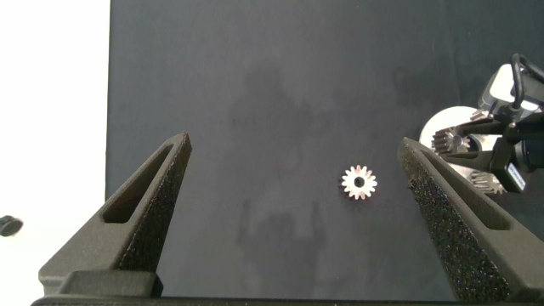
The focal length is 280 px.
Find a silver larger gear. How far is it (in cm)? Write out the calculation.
Position in the image: (359, 183)
Opposite edges: (346, 170), (370, 193)
Span in pixels = sqrt((370 - 346)^2 + (193 - 170)^2) = 33 px
True span: about 4.9 cm
Distance from the camera = focal length * true span / span in pixels = 280 * 4.9 / 33 = 41.6 cm
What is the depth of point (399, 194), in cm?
42.6
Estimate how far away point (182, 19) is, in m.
0.49
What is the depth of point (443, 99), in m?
0.45
